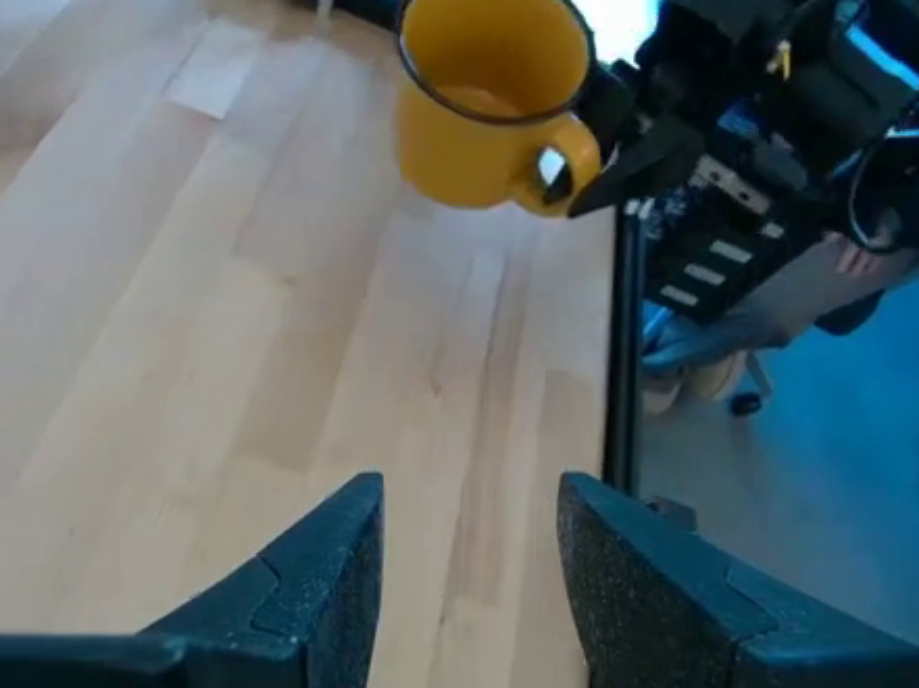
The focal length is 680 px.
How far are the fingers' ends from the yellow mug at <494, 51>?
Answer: I estimate 14.5 inches.
